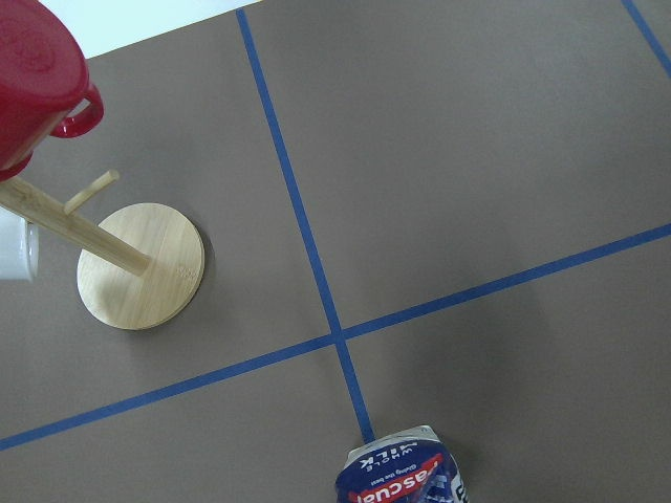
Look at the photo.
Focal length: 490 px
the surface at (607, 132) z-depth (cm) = 47.7
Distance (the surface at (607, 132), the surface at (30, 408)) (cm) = 61.2
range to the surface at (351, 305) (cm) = 45.3
